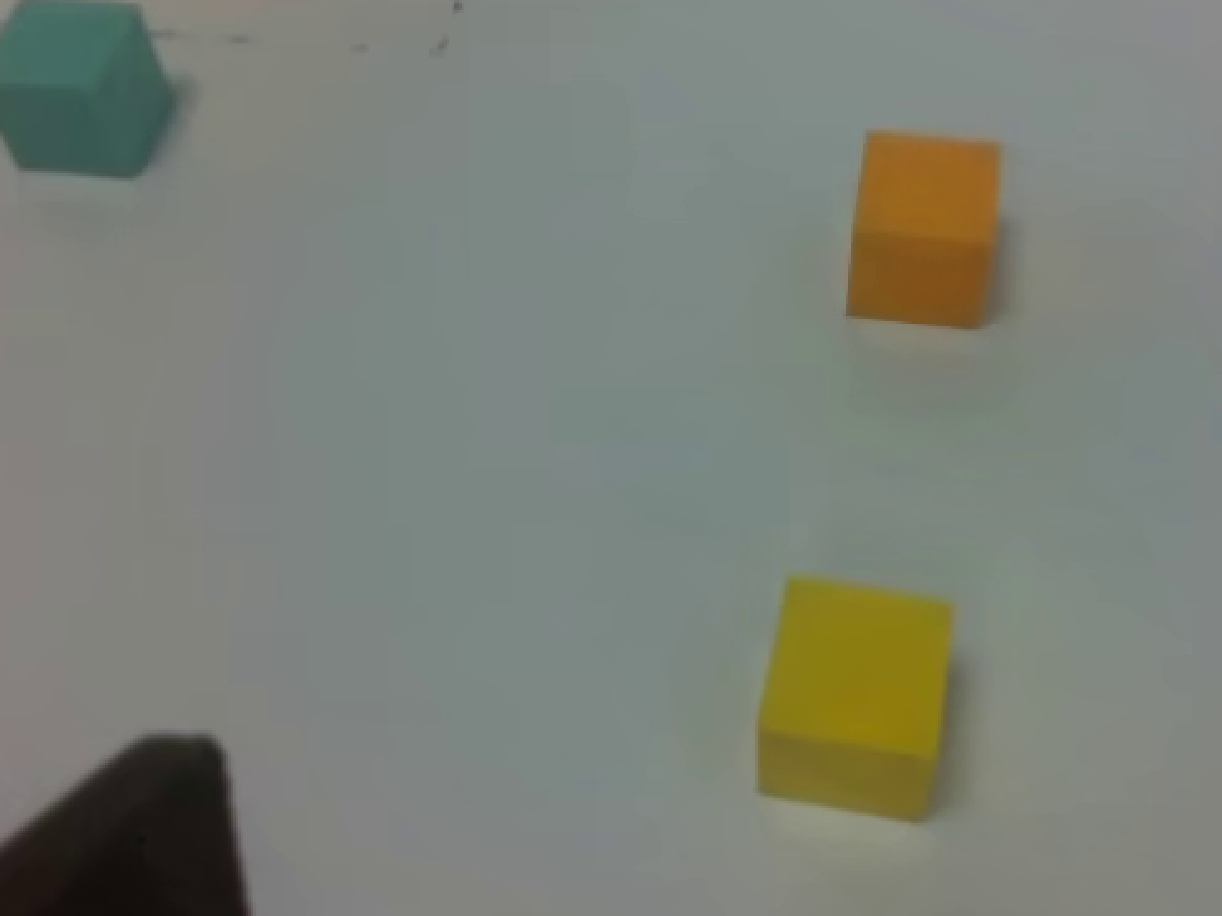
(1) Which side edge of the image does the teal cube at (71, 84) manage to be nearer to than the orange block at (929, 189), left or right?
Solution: left
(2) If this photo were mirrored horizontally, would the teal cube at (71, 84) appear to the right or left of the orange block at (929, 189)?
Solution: right
